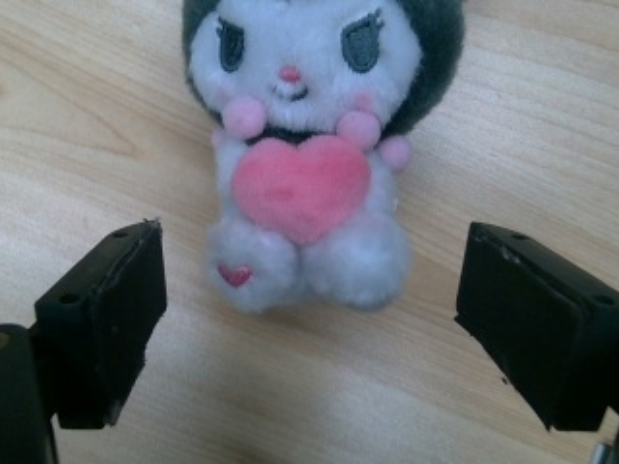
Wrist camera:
range to pixel (283,368) (mm) = 145
depth to pixel (82,60) (mm) = 133
pixel (302,118) camera depth (mm) = 98
less depth (pixel (440,57) vs pixel (577,174)) = pixel (440,57)
distance from camera to pixel (364,22) (mm) = 91
pixel (233,176) camera depth (mm) = 97
